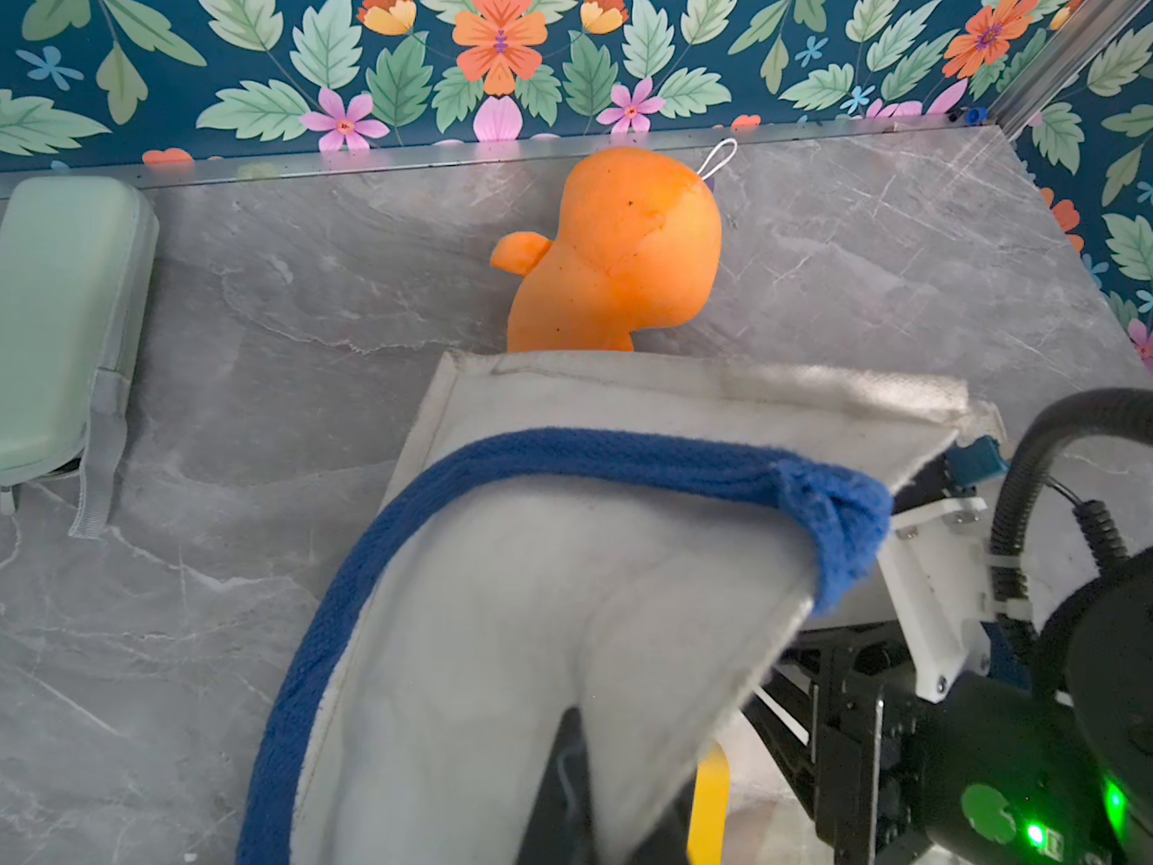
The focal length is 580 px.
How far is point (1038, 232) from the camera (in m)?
0.601
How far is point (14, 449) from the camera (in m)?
0.306
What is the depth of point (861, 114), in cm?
60.3
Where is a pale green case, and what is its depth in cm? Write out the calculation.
Position in the image: (50, 331)
Endpoints: (13, 510), (90, 177)
Span in the image = √((90 − 13)² + (510 − 177)²) = 342 px
Actual span ≈ 18.9 cm
Depth = focal length × actual span / span in the image = 580 × 18.9 / 342 = 32.1 cm
